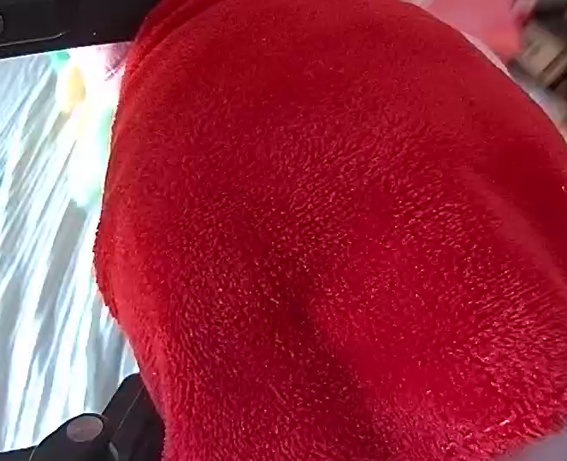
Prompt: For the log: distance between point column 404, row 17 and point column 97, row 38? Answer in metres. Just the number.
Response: 0.067

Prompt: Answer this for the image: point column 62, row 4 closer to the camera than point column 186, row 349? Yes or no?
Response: no

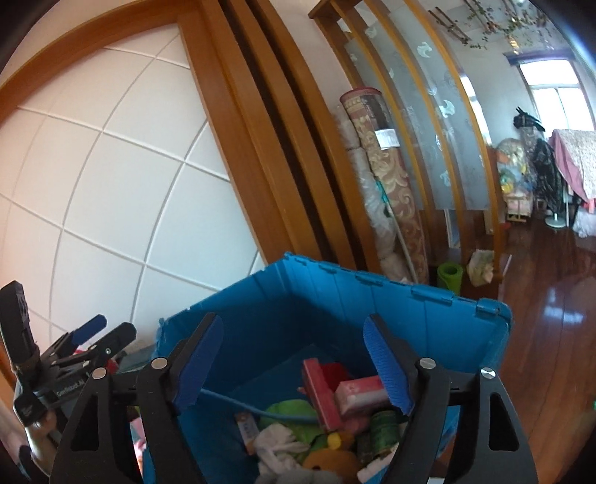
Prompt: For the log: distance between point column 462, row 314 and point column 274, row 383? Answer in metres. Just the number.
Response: 0.532

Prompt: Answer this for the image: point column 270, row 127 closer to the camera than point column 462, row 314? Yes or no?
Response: no

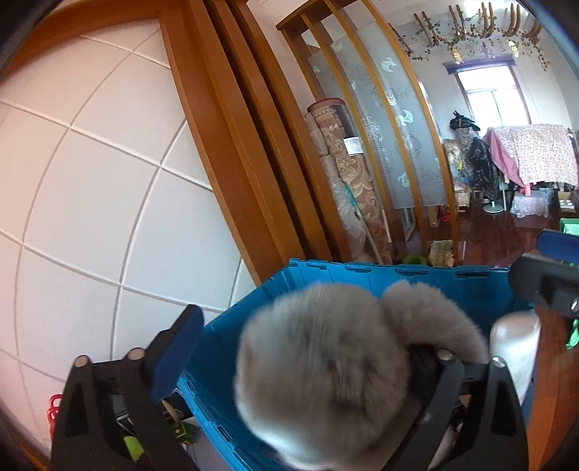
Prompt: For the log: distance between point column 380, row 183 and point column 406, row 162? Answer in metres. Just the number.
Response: 0.230

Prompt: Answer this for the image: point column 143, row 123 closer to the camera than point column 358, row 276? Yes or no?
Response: no

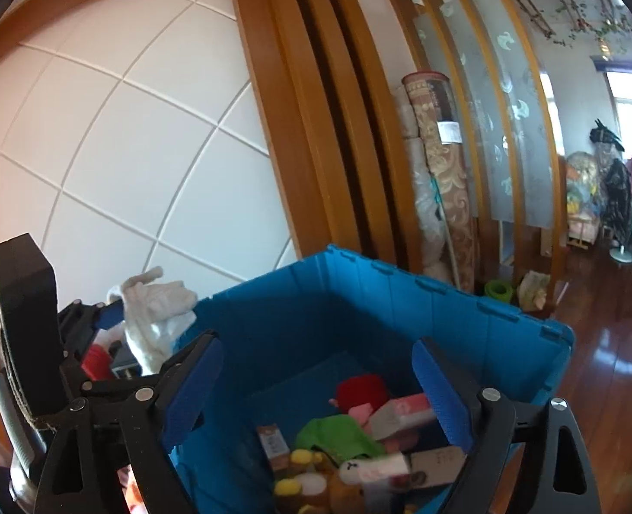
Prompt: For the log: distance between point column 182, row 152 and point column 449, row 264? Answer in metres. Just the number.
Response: 1.146

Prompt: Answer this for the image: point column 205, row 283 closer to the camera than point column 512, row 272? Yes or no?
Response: yes

